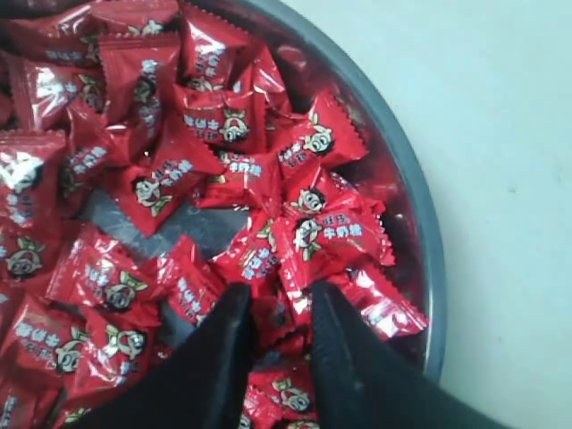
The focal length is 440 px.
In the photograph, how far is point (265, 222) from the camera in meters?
0.17

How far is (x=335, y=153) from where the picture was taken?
17.5 cm

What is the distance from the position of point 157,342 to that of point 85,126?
86 mm

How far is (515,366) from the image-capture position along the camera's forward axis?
7.70 inches

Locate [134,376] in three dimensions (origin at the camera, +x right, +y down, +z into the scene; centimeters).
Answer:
(-5.2, 6.3, 15.4)

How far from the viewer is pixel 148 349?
160mm

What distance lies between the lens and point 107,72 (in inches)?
5.92

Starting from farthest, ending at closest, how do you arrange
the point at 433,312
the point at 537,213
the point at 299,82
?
the point at 537,213, the point at 299,82, the point at 433,312

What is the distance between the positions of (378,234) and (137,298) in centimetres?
9.3

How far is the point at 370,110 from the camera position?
16.5 cm

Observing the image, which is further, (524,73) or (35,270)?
(524,73)

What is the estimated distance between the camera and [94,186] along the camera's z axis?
0.18 meters

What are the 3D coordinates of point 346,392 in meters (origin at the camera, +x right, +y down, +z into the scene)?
(0.010, 0.032, 0.072)

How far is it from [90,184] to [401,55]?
0.15m

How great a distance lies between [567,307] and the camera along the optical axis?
0.20 metres

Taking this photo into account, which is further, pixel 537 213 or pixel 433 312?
pixel 537 213

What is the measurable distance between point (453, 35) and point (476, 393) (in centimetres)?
16.6
